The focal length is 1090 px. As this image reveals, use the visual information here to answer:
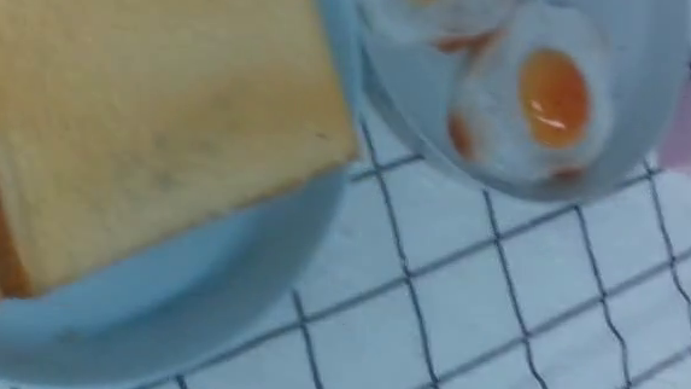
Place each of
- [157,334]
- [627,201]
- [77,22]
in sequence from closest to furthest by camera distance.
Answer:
[77,22], [157,334], [627,201]

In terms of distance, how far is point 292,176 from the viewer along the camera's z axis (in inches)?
12.04

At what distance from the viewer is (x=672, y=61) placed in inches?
18.43

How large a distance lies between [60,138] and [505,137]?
7.81 inches

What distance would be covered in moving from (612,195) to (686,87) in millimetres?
58

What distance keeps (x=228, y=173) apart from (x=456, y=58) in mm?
143

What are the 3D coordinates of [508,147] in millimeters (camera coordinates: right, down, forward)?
(60, -17, 412)

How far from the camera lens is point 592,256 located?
0.447 m

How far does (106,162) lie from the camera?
26.7 cm

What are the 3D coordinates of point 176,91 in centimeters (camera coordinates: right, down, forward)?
(-4.4, -2.7, 28.1)

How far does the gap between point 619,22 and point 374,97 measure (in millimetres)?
148

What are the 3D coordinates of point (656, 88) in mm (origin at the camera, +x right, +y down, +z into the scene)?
(129, -44, 464)

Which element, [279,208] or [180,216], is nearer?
[180,216]

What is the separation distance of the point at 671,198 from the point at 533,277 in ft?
0.316

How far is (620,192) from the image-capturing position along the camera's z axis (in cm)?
46.3

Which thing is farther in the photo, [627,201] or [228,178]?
[627,201]

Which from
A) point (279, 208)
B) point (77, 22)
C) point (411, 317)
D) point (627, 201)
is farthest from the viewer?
point (627, 201)

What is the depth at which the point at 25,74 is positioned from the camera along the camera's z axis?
0.254 meters

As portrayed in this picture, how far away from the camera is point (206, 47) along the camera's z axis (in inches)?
11.36

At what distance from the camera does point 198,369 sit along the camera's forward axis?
12.82 inches

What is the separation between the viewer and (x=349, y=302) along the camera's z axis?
1.196 feet

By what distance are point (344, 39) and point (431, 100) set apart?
0.056 metres

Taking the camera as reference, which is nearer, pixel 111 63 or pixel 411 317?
pixel 111 63
